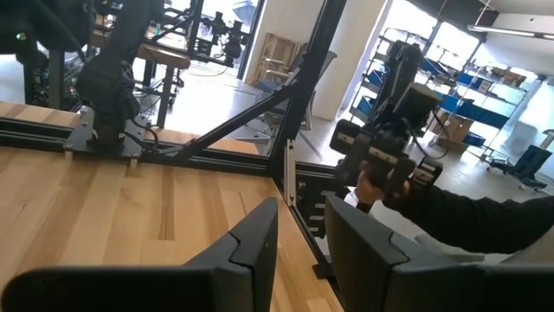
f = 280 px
1. Camera distance of the spot at pixel [525, 19]?
[1] 4.4 m [2] 7.5 m
[1] 4.4 m
2. Camera distance of the spot at pixel [241, 206]?
[1] 2.6 m [2] 1.2 m [3] 0.5 m
[3] 0.5 m
3. Camera distance of the spot at pixel [425, 196]?
[1] 0.5 m [2] 0.3 m
[1] 0.5 m
4. Camera distance of the spot at pixel [207, 37]?
[1] 2.0 m [2] 3.5 m
[1] 2.0 m
